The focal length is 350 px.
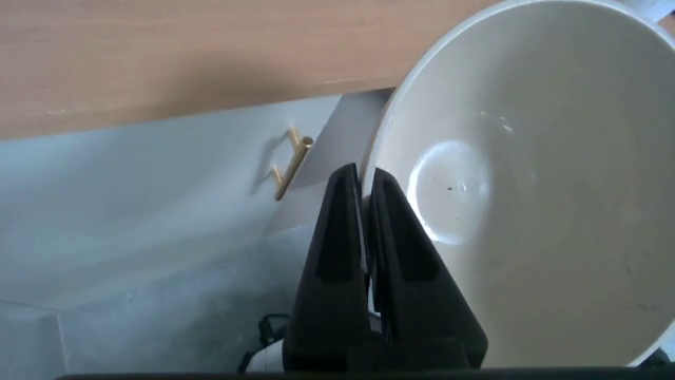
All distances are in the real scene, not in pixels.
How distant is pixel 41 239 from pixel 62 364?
0.546 m

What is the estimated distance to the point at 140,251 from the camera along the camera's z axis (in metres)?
0.529

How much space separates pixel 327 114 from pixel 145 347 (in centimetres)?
74.4

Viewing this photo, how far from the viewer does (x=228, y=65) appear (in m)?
0.208

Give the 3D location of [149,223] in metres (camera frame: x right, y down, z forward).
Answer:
(-0.233, 0.035, 0.426)

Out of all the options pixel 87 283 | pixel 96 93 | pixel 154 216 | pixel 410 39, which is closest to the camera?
pixel 96 93

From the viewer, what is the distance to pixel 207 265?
88.3cm

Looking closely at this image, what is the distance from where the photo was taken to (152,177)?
1.033 ft

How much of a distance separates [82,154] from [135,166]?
1.74 inches

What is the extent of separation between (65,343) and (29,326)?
10.7cm

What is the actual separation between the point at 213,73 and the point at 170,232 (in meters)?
0.358

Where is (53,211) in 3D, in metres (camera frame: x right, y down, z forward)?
(-0.254, 0.015, 0.304)

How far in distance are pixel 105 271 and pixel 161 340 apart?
0.312 m

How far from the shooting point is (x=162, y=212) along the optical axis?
0.410m

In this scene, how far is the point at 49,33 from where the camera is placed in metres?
0.175

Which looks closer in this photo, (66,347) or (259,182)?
(259,182)

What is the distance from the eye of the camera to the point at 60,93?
0.175m

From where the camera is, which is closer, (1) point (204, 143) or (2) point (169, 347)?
(1) point (204, 143)

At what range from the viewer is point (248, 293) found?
2.953 ft

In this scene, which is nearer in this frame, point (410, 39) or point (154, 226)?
point (410, 39)

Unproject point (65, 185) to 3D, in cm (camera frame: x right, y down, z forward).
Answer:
(-21.7, -0.8, 27.2)

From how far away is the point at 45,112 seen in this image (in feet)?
0.567

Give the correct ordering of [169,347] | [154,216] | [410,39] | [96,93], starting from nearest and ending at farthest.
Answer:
[96,93]
[410,39]
[154,216]
[169,347]
